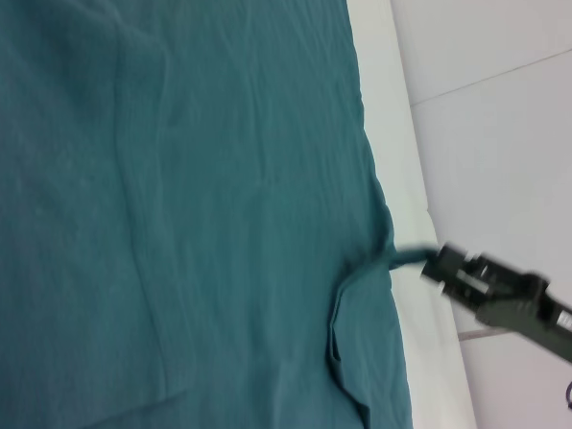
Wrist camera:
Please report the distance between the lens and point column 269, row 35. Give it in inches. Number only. 17.6
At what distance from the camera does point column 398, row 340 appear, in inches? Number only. 20.6
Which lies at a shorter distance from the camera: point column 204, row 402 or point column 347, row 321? point column 204, row 402
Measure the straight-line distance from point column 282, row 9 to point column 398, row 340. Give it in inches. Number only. 11.9
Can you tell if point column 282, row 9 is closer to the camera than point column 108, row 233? no
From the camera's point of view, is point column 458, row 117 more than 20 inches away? yes
